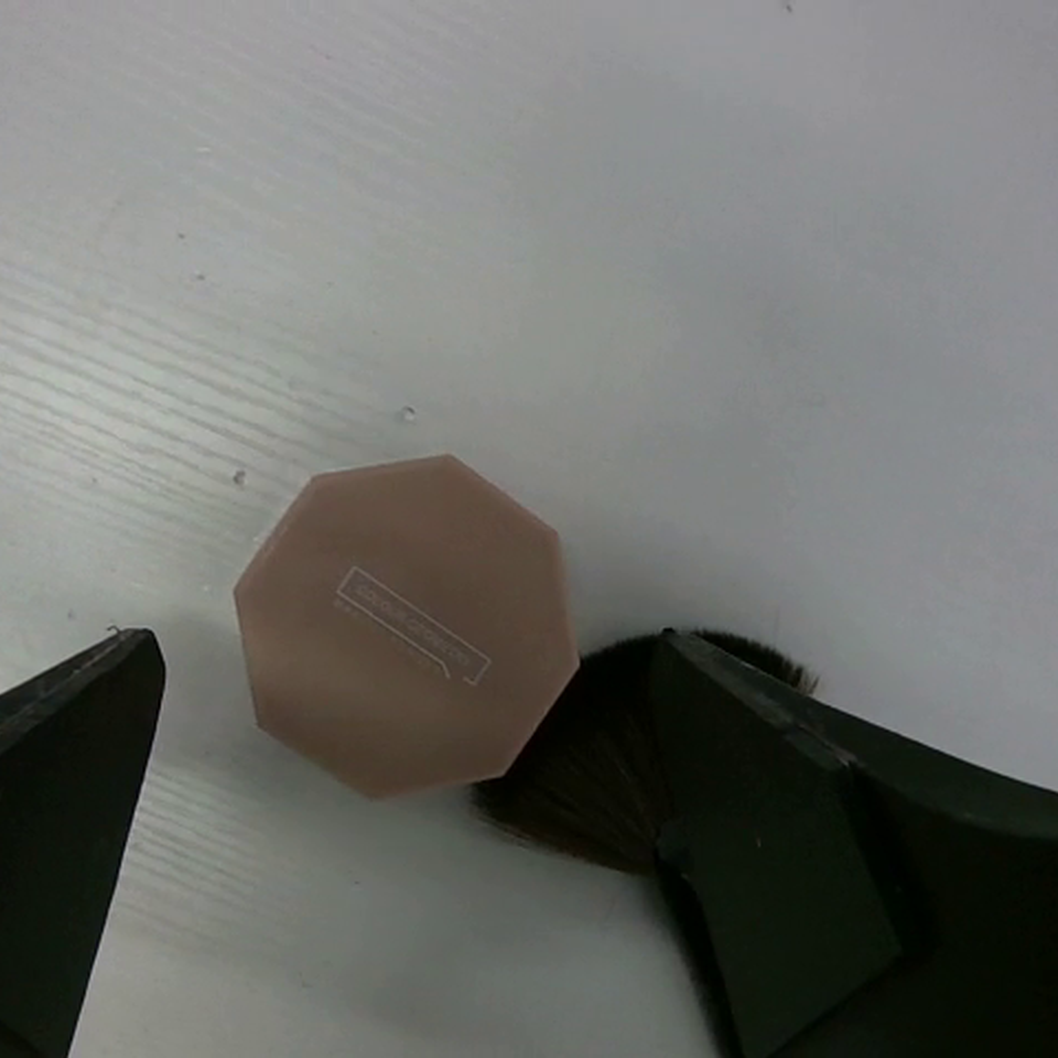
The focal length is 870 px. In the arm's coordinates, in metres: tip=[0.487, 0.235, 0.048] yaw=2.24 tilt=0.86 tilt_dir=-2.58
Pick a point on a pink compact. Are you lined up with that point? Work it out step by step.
Pink compact: at (408, 574)
Where the gripper would land, going straight down: (392, 636)
Gap right in the picture ~ 0.003 m
Gap up in the picture ~ 0.012 m
Picture right, in the arm's axes = (cos(yaw), sin(yaw)) = (cos(2.24), sin(2.24)) = (-0.620, 0.784)
Picture up, in the arm's axes = (-sin(yaw), cos(yaw)) = (-0.784, -0.620)
Move = gap right * picture right + gap up * picture up = 0.003 * (-0.620, 0.784) + 0.012 * (-0.784, -0.620) = (-0.011, -0.005) m
Target = tip + move = (0.487, 0.235) + (-0.011, -0.005) = (0.476, 0.230) m
Length of the move = sqrt((-0.011)**2 + (-0.005)**2) = 0.012 m
Lined up (within 0.02 m)? 0.012 < 0.02, so yes
